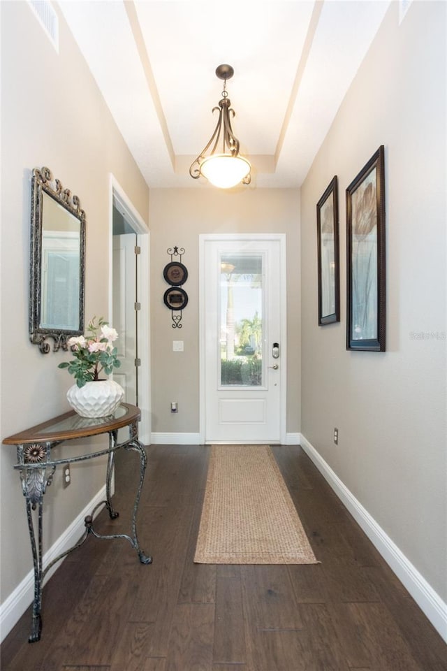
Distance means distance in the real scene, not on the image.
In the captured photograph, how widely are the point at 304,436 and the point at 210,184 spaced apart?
278cm

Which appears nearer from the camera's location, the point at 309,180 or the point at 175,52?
the point at 175,52

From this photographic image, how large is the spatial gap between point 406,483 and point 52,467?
158cm

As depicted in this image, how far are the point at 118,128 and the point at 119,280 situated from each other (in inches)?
56.2

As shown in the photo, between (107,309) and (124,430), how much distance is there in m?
1.62

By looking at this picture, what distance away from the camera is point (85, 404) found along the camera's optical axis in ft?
5.24

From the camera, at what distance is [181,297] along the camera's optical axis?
367 cm

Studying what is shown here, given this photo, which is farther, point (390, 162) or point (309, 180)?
point (309, 180)

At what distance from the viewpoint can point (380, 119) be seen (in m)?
1.85

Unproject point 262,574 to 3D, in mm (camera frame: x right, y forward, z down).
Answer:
(189, 1691, 1164)

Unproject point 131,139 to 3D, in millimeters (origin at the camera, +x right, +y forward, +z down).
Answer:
(-740, 2795, -1579)

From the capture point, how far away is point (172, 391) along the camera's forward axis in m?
3.71

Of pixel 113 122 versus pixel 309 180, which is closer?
pixel 113 122

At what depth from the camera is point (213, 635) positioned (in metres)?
1.34

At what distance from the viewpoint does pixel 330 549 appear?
188 cm

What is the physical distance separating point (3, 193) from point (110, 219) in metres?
1.21

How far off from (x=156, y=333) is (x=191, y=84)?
220 cm

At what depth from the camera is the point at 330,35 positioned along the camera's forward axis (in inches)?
75.0

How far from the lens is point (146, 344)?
3.62 meters

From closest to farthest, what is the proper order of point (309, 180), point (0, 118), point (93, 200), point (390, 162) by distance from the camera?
point (0, 118), point (390, 162), point (93, 200), point (309, 180)

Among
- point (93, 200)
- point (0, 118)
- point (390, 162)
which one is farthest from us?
point (93, 200)

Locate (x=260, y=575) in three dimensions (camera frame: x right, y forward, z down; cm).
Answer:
(18, 168, 117)

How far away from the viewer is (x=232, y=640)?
1317 millimetres
